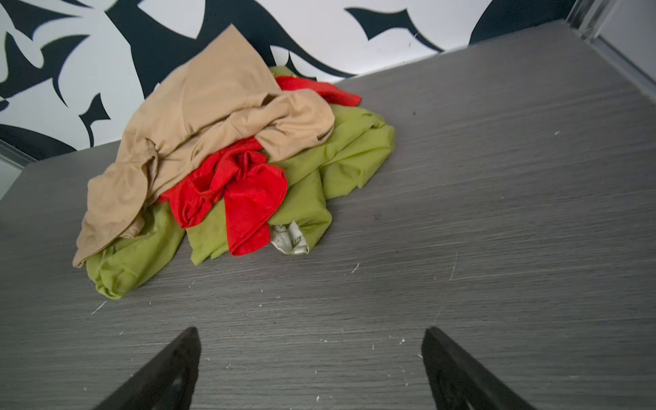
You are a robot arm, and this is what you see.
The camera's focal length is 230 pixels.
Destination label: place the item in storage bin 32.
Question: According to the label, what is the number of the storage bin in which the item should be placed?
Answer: The item should be placed in storage bin 32.

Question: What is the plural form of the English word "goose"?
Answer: Geese

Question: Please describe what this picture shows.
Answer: The picture shows a pile of crumpled beige, red and green fabric on a grey, wood-grained surface beside a black-and-white patterned panel, with two dark gripper fingers at the lower edge.

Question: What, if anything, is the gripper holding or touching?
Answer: The gripper does not appear to be holding or touching anything.

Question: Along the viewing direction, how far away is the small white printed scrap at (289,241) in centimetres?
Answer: 25.5 centimetres

